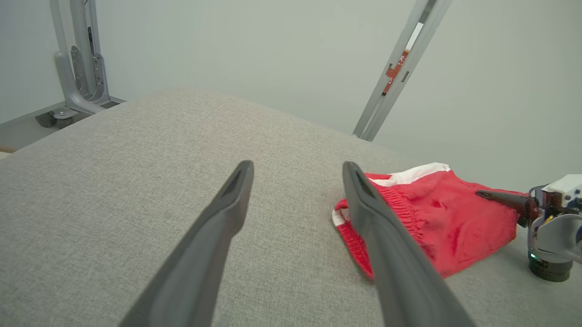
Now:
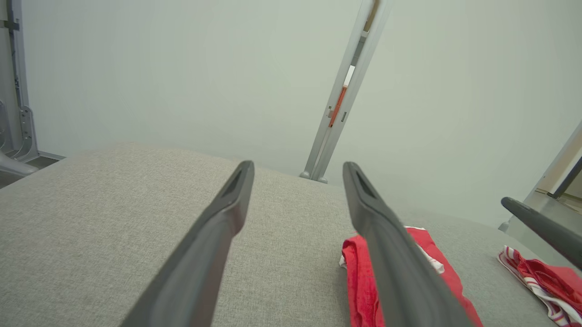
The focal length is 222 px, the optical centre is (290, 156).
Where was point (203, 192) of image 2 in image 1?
[262, 137]
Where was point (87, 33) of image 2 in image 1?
out of view
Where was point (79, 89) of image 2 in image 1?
[142, 36]
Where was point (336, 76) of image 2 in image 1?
[404, 27]
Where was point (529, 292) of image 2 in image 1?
out of view
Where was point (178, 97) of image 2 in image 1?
[232, 47]
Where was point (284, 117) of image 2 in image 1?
[339, 73]
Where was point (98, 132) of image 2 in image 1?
[159, 80]
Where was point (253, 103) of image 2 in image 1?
[308, 56]
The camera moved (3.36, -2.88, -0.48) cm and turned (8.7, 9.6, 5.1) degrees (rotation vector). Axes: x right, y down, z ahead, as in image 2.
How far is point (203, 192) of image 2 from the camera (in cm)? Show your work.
Same point in image 1: (262, 137)
Lens distortion: small
Without the rotation = (262, 137) rotated by (-8.7, -9.6, -5.1) degrees = (223, 175)
Parallax in x = 223 - 203 = 20 px
Pixels from centre = 223 - 290 = -67 px
Depth = (focal length * move right - pixels from centre * move ahead) / parallax = (222 * 3.36 - (-67) * (-0.48)) / 20 = (745.92 - 32.16) / 20 = 713.76 / 20 = 35.7 cm
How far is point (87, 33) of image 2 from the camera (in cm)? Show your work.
Same point in image 1: out of view, so can't triangulate
Depth by eye ~ 63.2 cm
